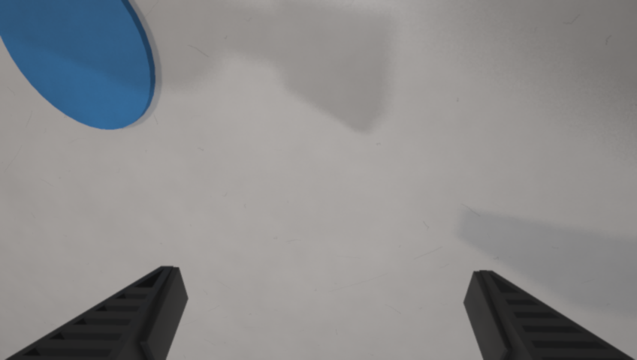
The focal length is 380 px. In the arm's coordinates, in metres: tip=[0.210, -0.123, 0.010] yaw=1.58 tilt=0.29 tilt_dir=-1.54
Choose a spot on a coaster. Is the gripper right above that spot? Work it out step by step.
Coaster: pixel (83, 57)
Spot straight below the gripper: (368, 172)
Error right in the picture ≈ -0.149 m
Error up in the picture ≈ 0.042 m
Picture right, in the arm's axes = (cos(yaw), sin(yaw)) = (cos(1.58), sin(1.58)) = (-0.009, 1.000)
Picture up, in the arm's axes = (-sin(yaw), cos(yaw)) = (-1.000, -0.009)
Move = error right × picture right + error up × picture up = -0.149 × (-0.009, 1.000) + 0.042 × (-1.000, -0.009) = (-0.041, -0.149) m
Target = tip + move = (0.210, -0.123) + (-0.041, -0.149) = (0.169, -0.272) m
Length of the move = √((-0.041)² + (-0.149)²) = 0.155 m
Lined up (within 0.02 m)? 0.155 ≥ 0.02, so no
